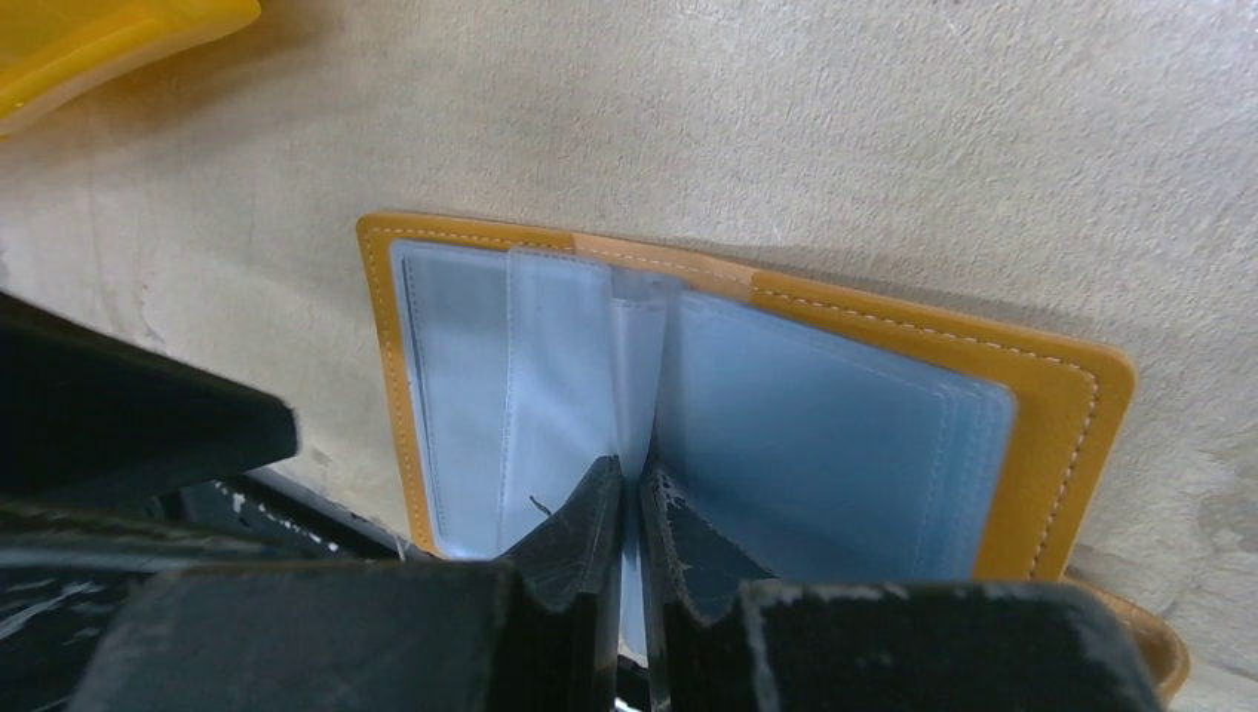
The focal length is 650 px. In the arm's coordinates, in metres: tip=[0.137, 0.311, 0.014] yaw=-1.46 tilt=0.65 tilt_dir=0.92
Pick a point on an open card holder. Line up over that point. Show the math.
Open card holder: at (1076, 445)
Spot straight below the gripper: (647, 465)
Error right in the picture ≈ 0.081 m
Error up in the picture ≈ 0.030 m
Picture right, in the arm's axes = (cos(yaw), sin(yaw)) = (cos(-1.46), sin(-1.46)) = (0.111, -0.994)
Picture up, in the arm's axes = (-sin(yaw), cos(yaw)) = (0.994, 0.111)
Move = error right × picture right + error up × picture up = 0.081 × (0.111, -0.994) + 0.030 × (0.994, 0.111) = (0.039, -0.077) m
Target = tip + move = (0.137, 0.311) + (0.039, -0.077) = (0.176, 0.234) m
Distance to move = √(0.039² + (-0.077)²) = 0.086 m
Lined up already (within 0.02 m)? 0.086 ≥ 0.02, so no
